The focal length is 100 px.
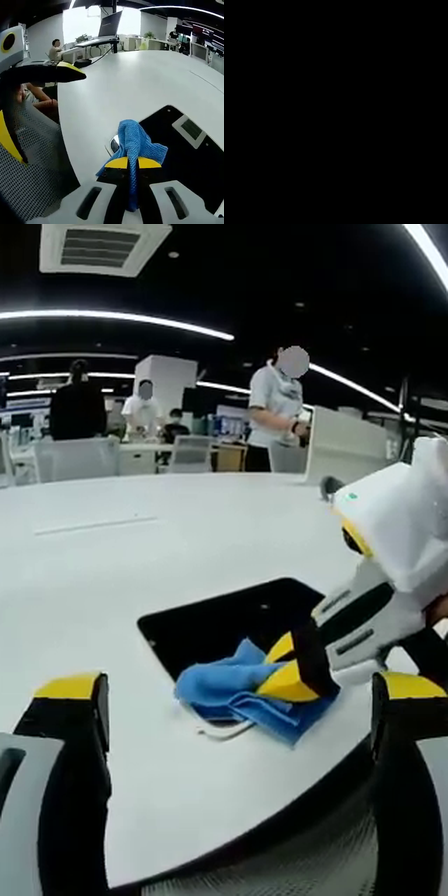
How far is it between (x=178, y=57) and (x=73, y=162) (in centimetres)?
94.1

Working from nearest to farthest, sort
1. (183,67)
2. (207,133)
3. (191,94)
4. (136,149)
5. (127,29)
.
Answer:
(136,149) < (207,133) < (191,94) < (183,67) < (127,29)

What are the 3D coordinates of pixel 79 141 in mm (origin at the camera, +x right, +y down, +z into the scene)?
(-58, 50, 160)

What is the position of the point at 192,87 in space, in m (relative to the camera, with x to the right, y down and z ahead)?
(0.269, -0.087, 0.246)

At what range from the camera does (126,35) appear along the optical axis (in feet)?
12.17

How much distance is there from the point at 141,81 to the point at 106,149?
0.721 feet

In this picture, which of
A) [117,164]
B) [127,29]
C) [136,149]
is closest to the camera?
[117,164]

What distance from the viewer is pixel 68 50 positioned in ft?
5.36

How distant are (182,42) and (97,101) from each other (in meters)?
4.10

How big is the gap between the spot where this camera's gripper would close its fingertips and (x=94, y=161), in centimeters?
6.1

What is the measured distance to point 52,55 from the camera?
2.42m

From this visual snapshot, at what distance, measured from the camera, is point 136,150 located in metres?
0.10

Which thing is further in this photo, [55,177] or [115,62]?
[115,62]

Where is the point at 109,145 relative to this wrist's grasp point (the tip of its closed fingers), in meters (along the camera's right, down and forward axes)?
(-0.036, -0.006, 0.021)

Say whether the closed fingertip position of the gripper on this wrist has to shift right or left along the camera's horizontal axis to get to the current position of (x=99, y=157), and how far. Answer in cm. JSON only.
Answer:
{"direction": "left", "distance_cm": 5.1}

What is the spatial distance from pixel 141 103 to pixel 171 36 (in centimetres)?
483.1

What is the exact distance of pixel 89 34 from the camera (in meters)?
2.85

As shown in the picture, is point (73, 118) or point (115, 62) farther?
point (115, 62)

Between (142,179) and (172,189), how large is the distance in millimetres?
24

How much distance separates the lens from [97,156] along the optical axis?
13.8 cm

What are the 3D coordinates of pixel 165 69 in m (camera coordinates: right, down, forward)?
(0.227, -0.191, 0.357)

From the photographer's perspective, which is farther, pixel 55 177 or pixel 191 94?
pixel 191 94

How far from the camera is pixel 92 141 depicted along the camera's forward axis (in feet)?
0.51

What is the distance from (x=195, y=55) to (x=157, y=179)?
2.25 m

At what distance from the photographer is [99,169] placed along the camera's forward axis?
12.1 cm

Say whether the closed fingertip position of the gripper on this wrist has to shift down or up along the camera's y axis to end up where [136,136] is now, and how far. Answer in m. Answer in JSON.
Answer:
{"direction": "up", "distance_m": 0.026}

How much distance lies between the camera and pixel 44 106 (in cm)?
63.3
